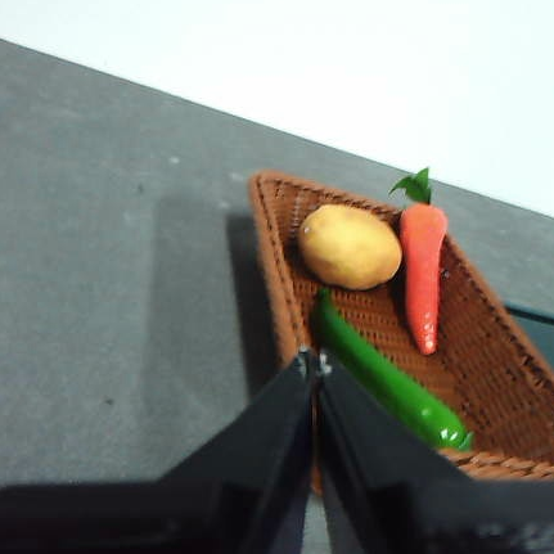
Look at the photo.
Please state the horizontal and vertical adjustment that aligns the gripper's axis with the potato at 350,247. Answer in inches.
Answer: 1 right, 3 down
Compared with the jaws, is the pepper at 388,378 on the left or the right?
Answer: right
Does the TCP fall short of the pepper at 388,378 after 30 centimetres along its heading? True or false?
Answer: false
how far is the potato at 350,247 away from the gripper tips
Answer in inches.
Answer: 12
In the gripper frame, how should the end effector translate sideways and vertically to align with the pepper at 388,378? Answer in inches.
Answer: 2 right, 5 down
